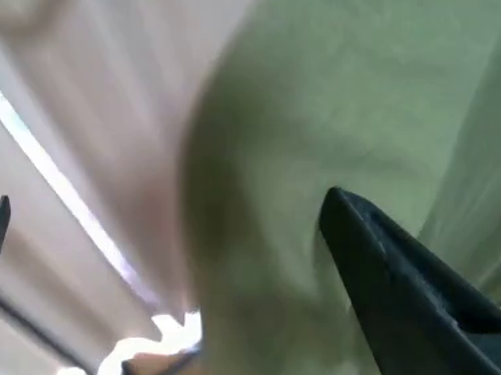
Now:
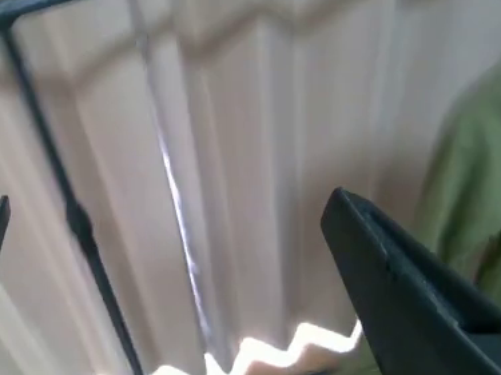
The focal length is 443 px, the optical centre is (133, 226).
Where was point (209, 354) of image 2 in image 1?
[160, 315]
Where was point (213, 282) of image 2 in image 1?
[137, 255]
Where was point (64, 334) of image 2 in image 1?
[10, 352]
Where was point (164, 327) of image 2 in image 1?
[108, 309]
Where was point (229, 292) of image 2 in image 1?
[157, 257]
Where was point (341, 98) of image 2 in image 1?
[200, 36]
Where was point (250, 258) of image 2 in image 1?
[166, 219]
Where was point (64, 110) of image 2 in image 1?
out of view
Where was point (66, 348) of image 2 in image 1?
[17, 364]
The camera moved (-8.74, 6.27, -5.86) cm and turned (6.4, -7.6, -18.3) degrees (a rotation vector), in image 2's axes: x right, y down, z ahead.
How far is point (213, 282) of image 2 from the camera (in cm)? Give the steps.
In image 1: (137, 255)
Lens distortion: small
Without the rotation = (137, 255) rotated by (-6.4, 7.6, 18.3) degrees = (178, 314)
Parallax in x = 178 - 213 = -35 px
Pixels from centre = 178 - 133 = 45 px
Depth = (focal length * move right - pixels from centre * move ahead) / parallax = (443 * (-8.74) - 45 * (-5.86)) / (-35) = (-3871.82 - (-263.7)) / (-35) = -3608.12 / (-35) = 103.1 cm
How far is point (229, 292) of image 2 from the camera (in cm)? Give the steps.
In image 1: (157, 257)
Lens distortion: small
Without the rotation = (157, 257) rotated by (-6.4, 7.6, 18.3) degrees = (197, 323)
Parallax in x = 197 - 229 = -32 px
Pixels from centre = 197 - 133 = 64 px
Depth = (focal length * move right - pixels from centre * move ahead) / parallax = (443 * (-8.74) - 64 * (-5.86)) / (-32) = (-3871.82 - (-375.04)) / (-32) = -3496.78 / (-32) = 109.3 cm
